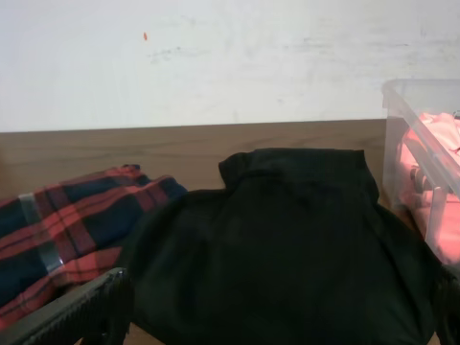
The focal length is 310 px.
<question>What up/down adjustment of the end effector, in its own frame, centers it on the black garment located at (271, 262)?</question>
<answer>Down 104mm</answer>
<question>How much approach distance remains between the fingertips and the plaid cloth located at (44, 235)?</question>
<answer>Approximately 156mm</answer>
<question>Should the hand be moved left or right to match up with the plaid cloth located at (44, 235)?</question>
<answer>Left</answer>
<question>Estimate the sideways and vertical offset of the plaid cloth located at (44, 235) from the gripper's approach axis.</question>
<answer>Left 210mm, down 103mm</answer>
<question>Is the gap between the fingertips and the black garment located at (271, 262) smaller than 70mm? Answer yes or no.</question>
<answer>No</answer>
